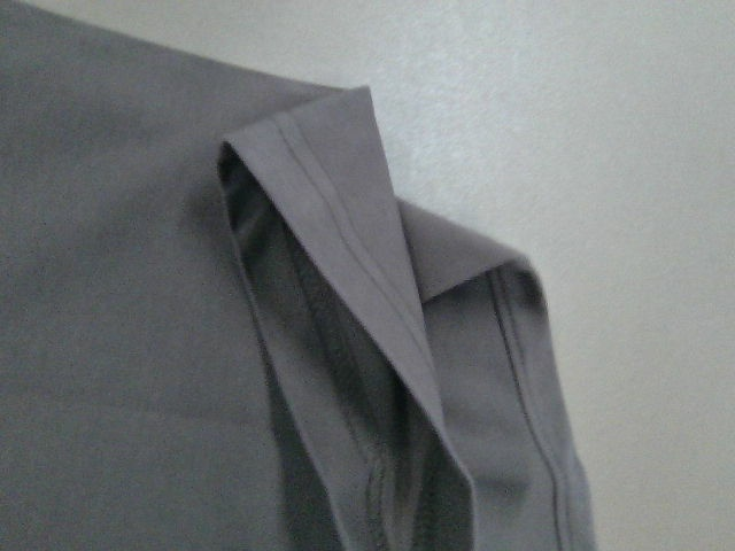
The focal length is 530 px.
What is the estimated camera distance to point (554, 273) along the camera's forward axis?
189mm

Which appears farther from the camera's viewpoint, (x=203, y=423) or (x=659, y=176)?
(x=659, y=176)

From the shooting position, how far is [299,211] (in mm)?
161

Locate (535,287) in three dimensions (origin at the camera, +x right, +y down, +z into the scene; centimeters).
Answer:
(5.8, 0.5, 18.4)

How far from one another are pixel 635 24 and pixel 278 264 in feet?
0.584

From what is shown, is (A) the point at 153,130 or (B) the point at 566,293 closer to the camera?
(A) the point at 153,130

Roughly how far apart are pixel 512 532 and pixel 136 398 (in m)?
0.121

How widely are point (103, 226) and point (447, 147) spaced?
0.367 ft

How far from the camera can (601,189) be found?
200 mm

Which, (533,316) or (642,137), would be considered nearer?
(533,316)

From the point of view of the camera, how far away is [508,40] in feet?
0.650

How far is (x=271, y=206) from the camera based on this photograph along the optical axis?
0.540ft

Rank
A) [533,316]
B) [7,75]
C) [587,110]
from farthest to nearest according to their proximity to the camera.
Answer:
[587,110] → [533,316] → [7,75]

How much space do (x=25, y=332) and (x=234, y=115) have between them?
0.280ft

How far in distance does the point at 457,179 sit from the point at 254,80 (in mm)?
74

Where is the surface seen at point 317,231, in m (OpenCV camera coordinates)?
(-0.016, -0.013, 0.161)

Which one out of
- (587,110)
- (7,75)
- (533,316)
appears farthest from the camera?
(587,110)

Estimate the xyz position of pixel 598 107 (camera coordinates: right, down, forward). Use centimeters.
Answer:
(8.9, -6.5, 20.6)

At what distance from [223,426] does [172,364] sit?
23 millimetres

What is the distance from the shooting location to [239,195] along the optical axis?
0.536 feet

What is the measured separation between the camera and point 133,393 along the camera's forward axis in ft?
0.483

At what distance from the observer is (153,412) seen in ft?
0.485

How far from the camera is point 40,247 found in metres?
0.144
